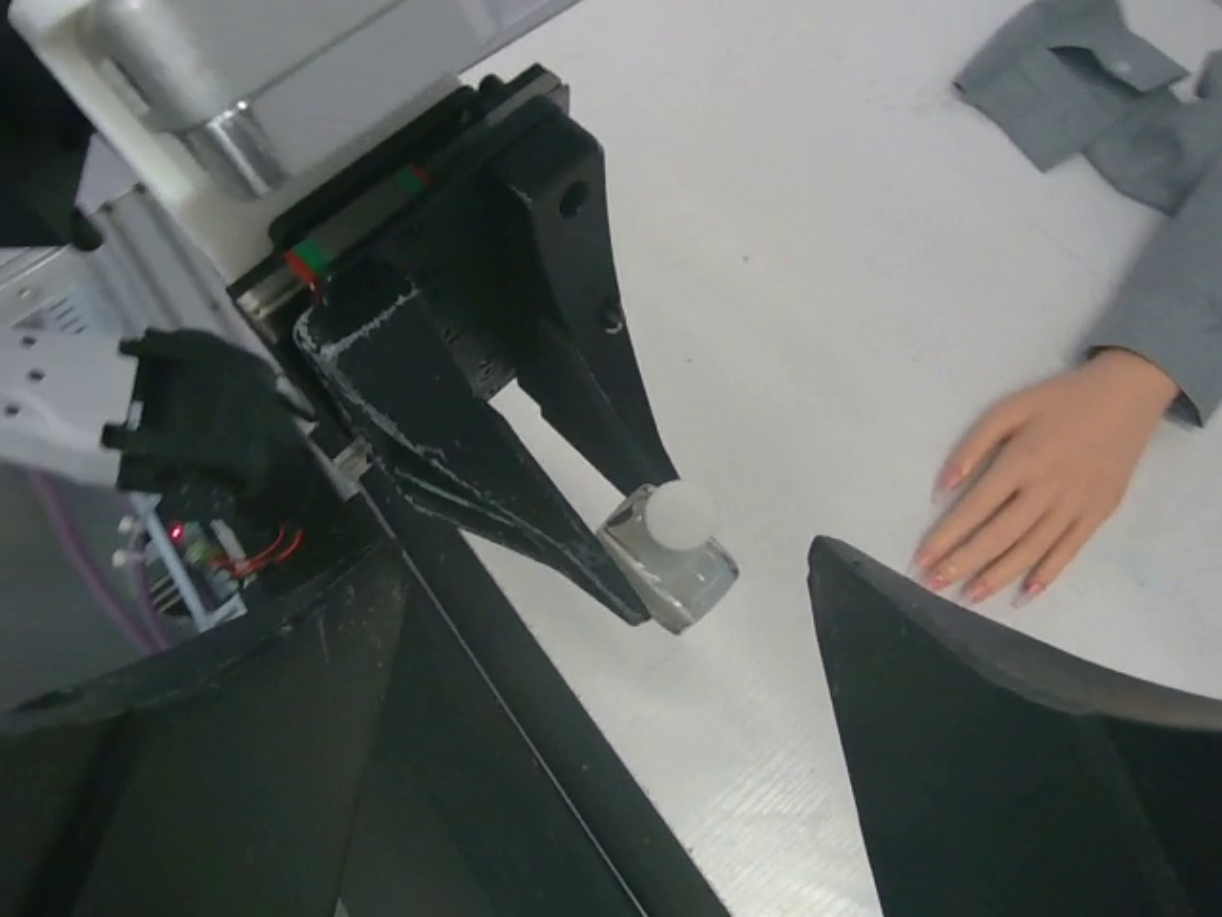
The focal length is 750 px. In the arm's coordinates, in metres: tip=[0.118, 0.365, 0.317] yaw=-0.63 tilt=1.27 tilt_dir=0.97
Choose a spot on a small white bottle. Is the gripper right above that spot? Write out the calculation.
Small white bottle: pixel (659, 539)
Going straight down, the gripper lands at: (626, 612)
Offset right in the picture ≈ 0.011 m
Offset up in the picture ≈ 0.005 m
Picture right, in the arm's axes = (cos(yaw), sin(yaw)) = (cos(-0.63), sin(-0.63)) = (0.808, -0.589)
Picture up, in the arm's axes = (-sin(yaw), cos(yaw)) = (0.589, 0.808)
Move = offset right * picture right + offset up * picture up = 0.011 * (0.808, -0.589) + 0.005 * (0.589, 0.808) = (0.012, -0.002) m
Target = tip + move = (0.118, 0.365) + (0.012, -0.002) = (0.130, 0.363) m
Length of the move = sqrt(0.012^2 + (-0.002)^2) = 0.012 m
Lined up (within 0.02 m)? 0.012 < 0.02, so yes
